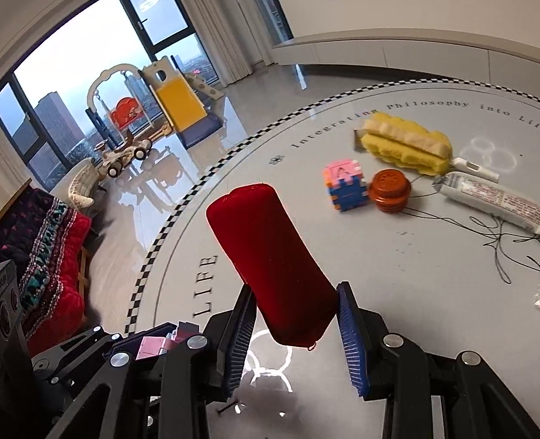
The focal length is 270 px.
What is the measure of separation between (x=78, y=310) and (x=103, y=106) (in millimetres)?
2384

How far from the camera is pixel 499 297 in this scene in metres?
0.141

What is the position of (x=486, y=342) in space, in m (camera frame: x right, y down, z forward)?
(0.151, 0.087, 0.126)

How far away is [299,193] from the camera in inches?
12.77

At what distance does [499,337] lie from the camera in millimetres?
122

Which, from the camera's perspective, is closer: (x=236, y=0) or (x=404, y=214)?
(x=404, y=214)

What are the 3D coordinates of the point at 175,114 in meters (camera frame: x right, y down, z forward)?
(-0.885, -0.964, 2.222)

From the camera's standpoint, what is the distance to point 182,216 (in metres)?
0.401

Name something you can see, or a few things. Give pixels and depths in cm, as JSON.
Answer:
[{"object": "pink block", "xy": [157, 342], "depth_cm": 12.5}, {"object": "silver wrapper", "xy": [494, 199], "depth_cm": 17.3}, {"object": "foam letter cube", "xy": [345, 187], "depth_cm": 25.4}, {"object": "orange round cap", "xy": [390, 189], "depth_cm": 22.5}, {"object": "yellow sponge", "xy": [403, 139], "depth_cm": 24.9}]

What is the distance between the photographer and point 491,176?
0.198 meters

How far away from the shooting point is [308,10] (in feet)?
5.568

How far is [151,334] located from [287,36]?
4041mm

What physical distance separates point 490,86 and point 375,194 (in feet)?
1.351

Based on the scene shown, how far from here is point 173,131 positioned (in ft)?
8.425

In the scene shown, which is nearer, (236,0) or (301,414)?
(301,414)

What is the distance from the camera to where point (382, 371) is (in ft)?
0.211

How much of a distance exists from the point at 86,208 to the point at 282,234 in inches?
72.92

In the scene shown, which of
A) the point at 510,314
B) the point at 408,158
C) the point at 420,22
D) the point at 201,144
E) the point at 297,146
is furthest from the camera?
the point at 201,144
